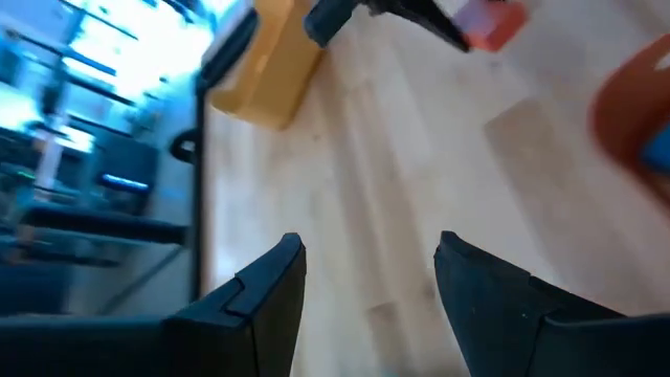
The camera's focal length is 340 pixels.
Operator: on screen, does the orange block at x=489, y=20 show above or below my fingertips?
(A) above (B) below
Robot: A
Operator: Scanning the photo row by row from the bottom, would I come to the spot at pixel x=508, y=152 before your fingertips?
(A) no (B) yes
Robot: A
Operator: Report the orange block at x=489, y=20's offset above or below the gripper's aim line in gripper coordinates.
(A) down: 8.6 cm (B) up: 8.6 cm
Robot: B
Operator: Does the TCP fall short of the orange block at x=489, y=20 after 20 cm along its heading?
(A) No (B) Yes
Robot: A
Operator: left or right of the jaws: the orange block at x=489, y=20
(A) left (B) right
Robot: B
